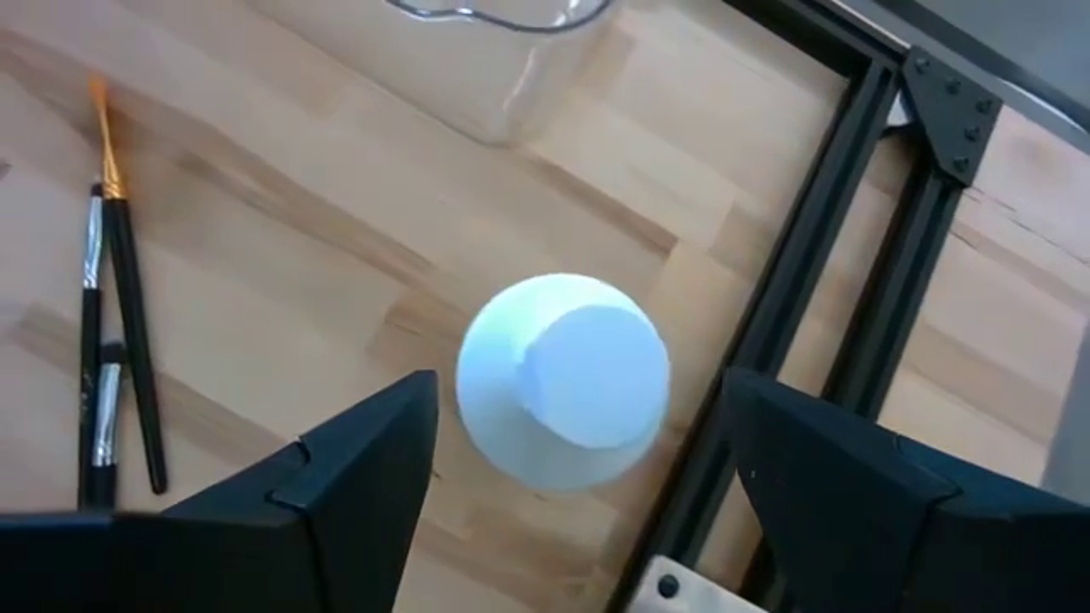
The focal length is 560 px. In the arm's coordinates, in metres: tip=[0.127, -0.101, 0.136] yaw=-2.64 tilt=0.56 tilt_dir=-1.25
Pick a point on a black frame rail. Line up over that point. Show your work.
Black frame rail: pixel (894, 75)
Where the gripper would land: (529, 403)
Gap right in the picture ≈ 0.197 m
Gap up in the picture ≈ 0.174 m
Picture right, in the arm's axes = (cos(yaw), sin(yaw)) = (cos(-2.64), sin(-2.64)) = (-0.877, -0.481)
Picture up, in the arm's axes = (-sin(yaw), cos(yaw)) = (0.481, -0.877)
Move = gap right · picture right + gap up · picture up = 0.197 · (-0.877, -0.481) + 0.174 · (0.481, -0.877) = (-0.089, -0.247) m
Target = tip + move = (0.127, -0.101) + (-0.089, -0.247) = (0.038, -0.348) m
Distance to move = √((-0.089)² + (-0.247)²) = 0.263 m
Lined up already (within 0.02 m)? 0.263 ≥ 0.02, so no
